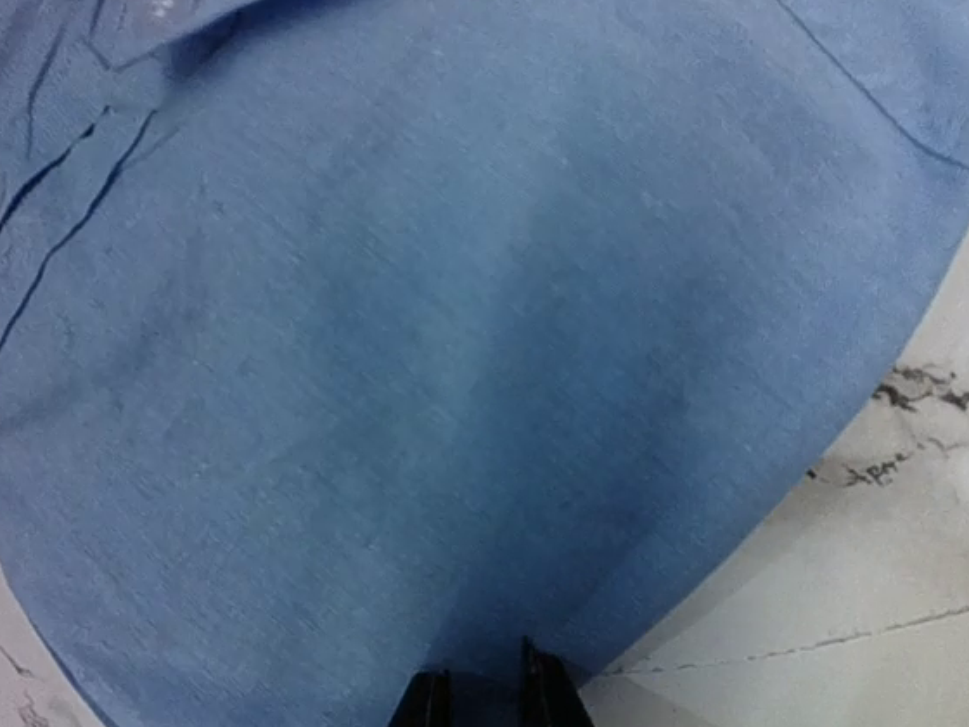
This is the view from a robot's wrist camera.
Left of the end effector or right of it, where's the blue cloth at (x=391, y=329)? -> left
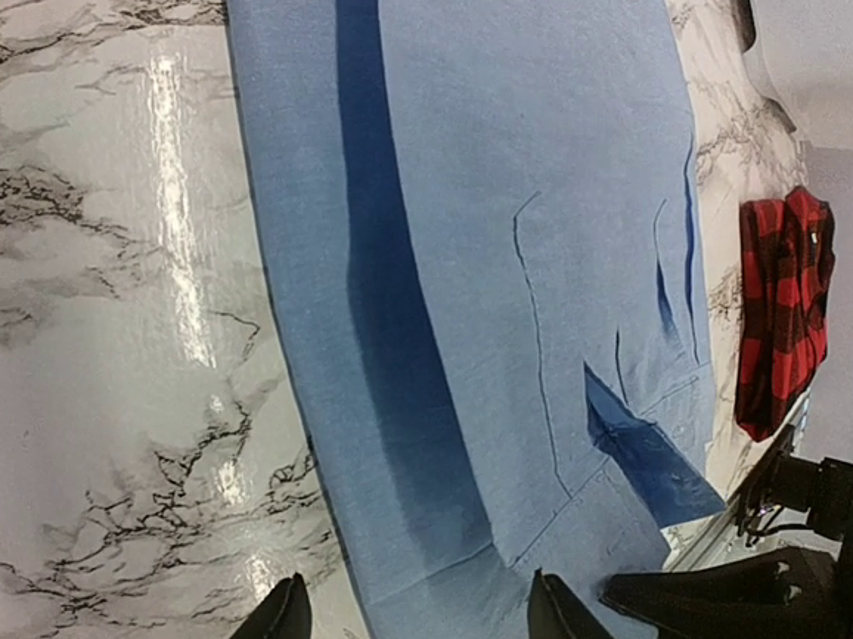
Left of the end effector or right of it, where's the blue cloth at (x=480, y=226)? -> right
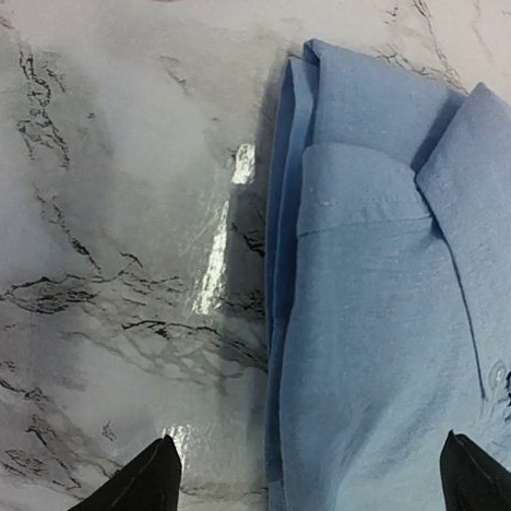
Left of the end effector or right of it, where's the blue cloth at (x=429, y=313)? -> right
